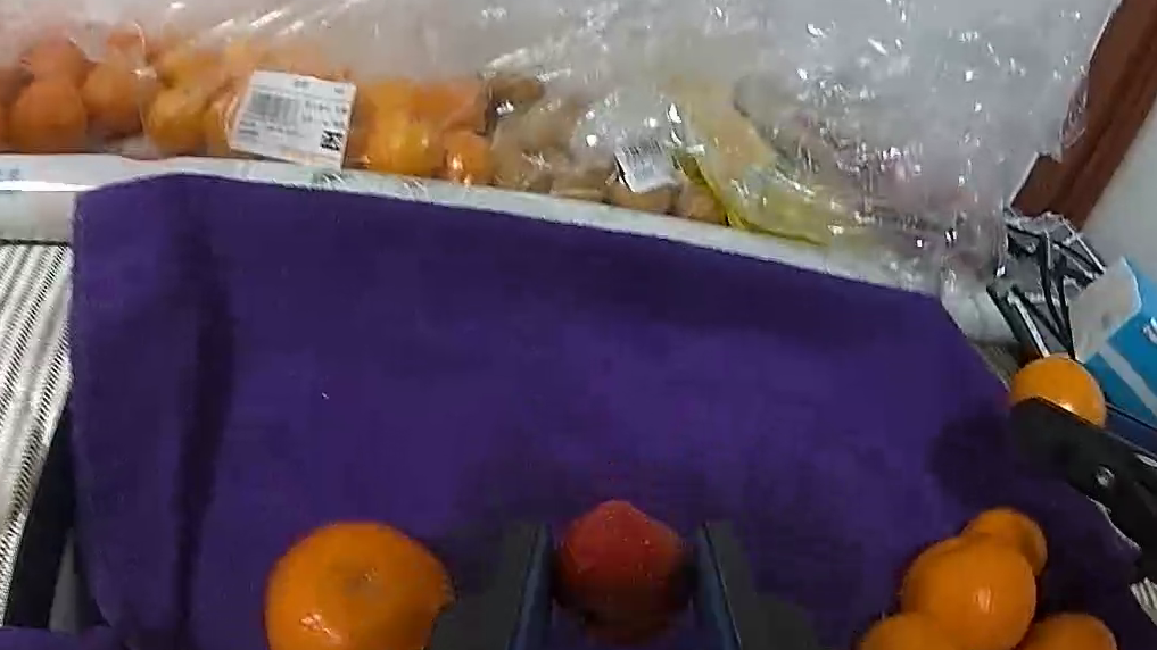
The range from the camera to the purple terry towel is 219 mm.
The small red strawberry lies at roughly 112 mm from the camera.
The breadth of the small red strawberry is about 24 mm.
